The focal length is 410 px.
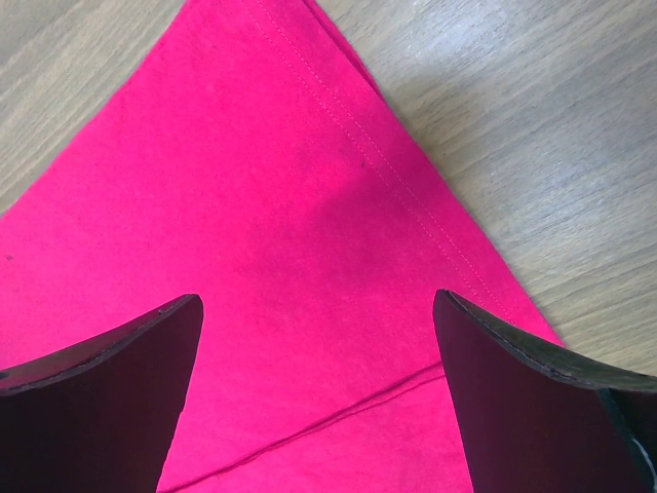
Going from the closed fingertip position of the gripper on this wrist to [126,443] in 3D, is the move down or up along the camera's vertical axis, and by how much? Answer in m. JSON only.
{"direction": "down", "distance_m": 0.026}

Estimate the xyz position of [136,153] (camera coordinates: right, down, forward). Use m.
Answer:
(-0.108, -0.053, 0.224)

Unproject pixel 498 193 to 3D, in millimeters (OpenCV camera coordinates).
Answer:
(78, -26, 188)

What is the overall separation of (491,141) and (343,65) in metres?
0.075

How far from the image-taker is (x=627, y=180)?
174mm

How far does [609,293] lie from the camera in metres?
0.192

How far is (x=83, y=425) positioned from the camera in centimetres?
7.8

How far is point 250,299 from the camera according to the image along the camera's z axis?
0.241 meters

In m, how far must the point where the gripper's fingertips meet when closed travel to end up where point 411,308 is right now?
0.086

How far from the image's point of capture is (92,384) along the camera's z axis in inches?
3.20

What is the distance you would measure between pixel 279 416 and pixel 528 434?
0.217 metres

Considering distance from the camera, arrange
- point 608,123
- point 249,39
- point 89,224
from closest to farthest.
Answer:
point 608,123 → point 249,39 → point 89,224

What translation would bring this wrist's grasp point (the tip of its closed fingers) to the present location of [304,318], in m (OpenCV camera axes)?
(-0.010, 0.021, 0.088)

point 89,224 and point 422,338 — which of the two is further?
point 89,224

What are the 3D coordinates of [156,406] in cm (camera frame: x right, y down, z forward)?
(-4.7, 4.3, 11.0)

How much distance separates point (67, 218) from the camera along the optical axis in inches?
9.87

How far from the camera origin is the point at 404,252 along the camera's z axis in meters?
0.209

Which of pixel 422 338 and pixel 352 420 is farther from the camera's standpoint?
pixel 352 420

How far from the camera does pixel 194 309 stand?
0.140 meters

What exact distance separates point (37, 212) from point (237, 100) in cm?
15.8

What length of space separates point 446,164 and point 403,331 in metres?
0.093

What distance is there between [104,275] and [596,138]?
0.282m

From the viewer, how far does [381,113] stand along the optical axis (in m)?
0.187

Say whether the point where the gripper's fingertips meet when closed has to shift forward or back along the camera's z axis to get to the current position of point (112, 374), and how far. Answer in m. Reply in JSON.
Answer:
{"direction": "back", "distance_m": 0.061}

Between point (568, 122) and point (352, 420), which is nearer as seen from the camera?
point (568, 122)

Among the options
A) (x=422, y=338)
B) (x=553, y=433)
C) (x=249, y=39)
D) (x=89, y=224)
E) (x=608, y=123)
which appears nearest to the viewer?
(x=553, y=433)

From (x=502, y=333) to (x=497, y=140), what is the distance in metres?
0.111
